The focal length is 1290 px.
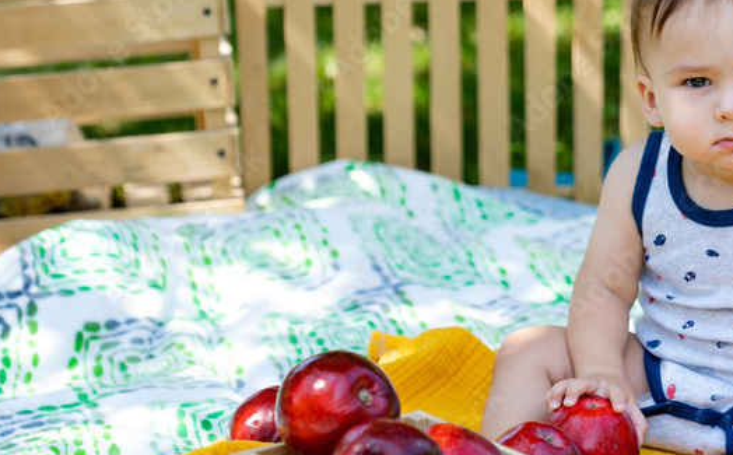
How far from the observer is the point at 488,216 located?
4.84 m

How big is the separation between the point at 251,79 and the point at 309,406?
3.12m

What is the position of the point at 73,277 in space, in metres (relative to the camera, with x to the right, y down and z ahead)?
(-0.84, 0.15, 3.84)

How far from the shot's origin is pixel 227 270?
416 centimetres

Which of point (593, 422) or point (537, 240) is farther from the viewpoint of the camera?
point (537, 240)

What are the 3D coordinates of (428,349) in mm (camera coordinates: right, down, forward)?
(162, 317, 3370)

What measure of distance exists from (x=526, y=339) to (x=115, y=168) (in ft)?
7.29

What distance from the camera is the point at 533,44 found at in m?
5.21

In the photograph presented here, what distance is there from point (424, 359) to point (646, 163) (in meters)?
0.80

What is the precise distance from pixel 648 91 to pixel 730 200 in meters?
0.31

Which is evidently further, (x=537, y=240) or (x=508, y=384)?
(x=537, y=240)

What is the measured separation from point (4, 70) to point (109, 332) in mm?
4467

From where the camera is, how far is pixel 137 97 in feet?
15.7

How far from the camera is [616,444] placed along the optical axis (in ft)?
8.63

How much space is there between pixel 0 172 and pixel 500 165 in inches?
76.2

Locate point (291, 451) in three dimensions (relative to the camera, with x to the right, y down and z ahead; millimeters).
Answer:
(-132, 398, 2317)

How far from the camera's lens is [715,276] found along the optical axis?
112 inches

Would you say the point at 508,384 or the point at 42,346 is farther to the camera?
the point at 42,346

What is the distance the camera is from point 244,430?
281 cm

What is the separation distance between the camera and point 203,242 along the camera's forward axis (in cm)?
429

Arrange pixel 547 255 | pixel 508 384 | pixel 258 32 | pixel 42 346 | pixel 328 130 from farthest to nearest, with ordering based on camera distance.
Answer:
pixel 328 130
pixel 258 32
pixel 547 255
pixel 42 346
pixel 508 384

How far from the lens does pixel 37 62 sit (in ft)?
16.0

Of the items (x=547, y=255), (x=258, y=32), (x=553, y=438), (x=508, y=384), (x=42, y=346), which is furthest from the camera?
(x=258, y=32)
